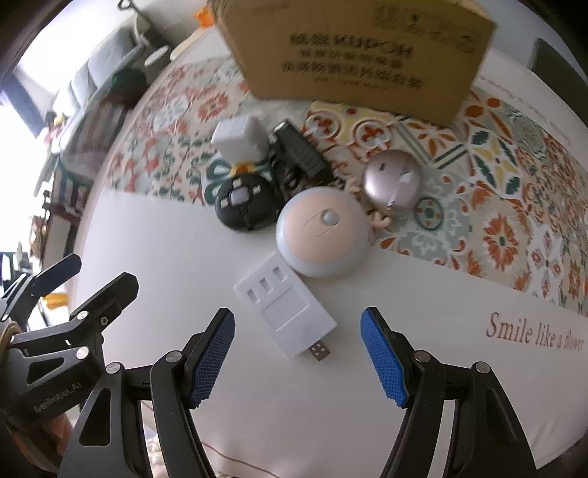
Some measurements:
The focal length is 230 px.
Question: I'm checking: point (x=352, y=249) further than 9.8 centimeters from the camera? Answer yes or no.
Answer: Yes.

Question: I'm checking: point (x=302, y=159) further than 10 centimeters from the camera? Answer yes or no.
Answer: Yes.

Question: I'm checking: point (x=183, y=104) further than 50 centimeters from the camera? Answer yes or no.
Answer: No.

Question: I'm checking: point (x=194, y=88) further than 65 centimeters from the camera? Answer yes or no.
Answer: No.

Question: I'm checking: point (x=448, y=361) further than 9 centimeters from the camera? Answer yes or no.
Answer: Yes.

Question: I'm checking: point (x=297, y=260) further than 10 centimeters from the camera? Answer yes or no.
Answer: Yes.

